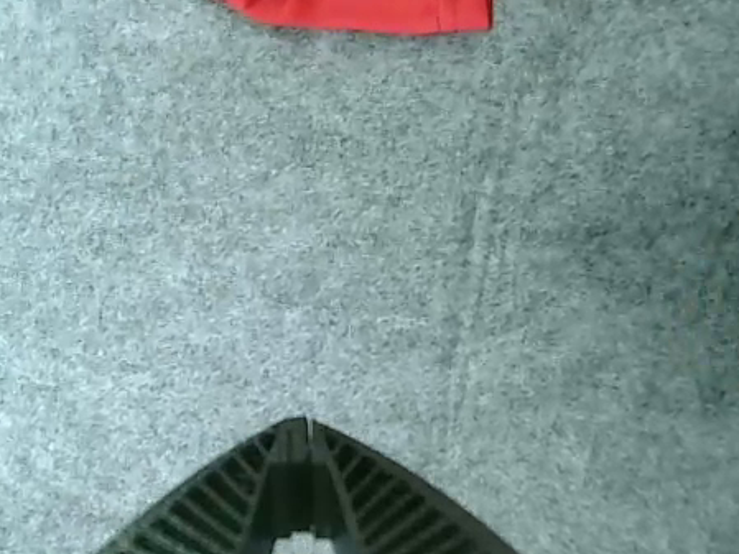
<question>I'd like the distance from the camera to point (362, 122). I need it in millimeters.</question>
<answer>~272 mm</answer>
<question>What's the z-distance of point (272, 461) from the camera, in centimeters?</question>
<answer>~12.3 cm</answer>
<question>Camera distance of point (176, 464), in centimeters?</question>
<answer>~28.0 cm</answer>
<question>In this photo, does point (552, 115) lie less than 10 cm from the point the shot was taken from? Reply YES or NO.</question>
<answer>NO</answer>
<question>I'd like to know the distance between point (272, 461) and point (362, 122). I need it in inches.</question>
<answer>~6.8 in</answer>
